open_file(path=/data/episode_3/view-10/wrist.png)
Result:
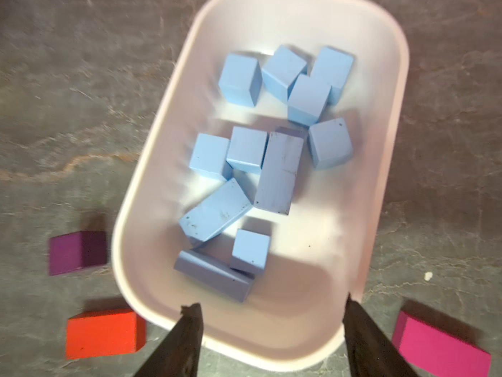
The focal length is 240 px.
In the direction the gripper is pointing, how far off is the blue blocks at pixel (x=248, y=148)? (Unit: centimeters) 12.8 centimeters
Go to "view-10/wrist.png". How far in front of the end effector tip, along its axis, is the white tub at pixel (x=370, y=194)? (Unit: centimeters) 7.7 centimeters
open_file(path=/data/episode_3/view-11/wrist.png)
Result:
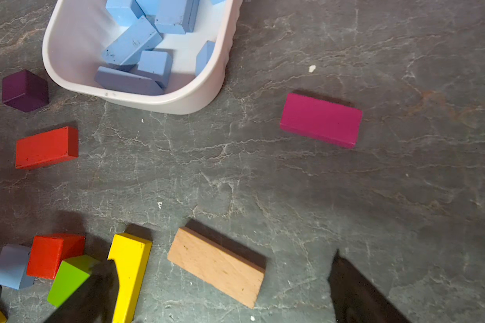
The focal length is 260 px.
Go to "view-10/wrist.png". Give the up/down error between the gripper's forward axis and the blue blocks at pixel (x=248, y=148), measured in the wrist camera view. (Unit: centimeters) Up 2.0 centimeters
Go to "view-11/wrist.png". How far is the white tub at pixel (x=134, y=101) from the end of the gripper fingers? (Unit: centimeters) 14.0 centimeters
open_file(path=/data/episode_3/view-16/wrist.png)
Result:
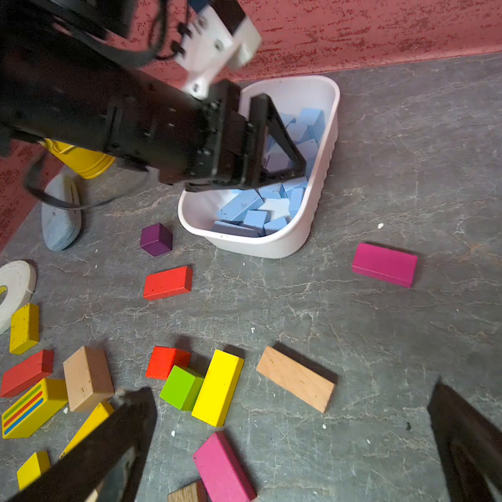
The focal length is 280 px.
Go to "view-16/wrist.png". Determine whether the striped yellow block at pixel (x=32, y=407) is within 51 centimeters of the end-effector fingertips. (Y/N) Y
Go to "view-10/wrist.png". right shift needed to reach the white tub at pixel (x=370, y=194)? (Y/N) Y
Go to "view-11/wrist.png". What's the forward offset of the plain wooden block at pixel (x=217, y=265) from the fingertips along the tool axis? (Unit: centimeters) 7.5 centimeters
